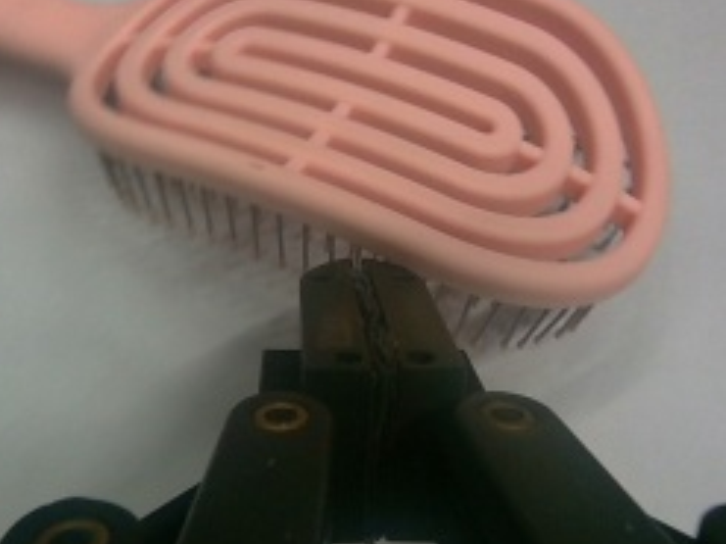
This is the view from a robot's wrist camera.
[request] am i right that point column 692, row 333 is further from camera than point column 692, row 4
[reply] Nope.
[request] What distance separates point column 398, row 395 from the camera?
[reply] ~7.7 centimeters.
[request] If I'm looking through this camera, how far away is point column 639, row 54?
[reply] ~17.9 centimeters.
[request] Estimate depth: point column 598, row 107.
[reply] ~12.3 centimeters.
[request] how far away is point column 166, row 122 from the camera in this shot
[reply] ~11.9 centimeters.
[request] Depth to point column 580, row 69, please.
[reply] ~12.6 centimeters.
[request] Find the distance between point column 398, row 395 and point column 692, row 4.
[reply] ~17.0 centimeters.
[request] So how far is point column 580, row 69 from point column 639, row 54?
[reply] ~6.4 centimeters.
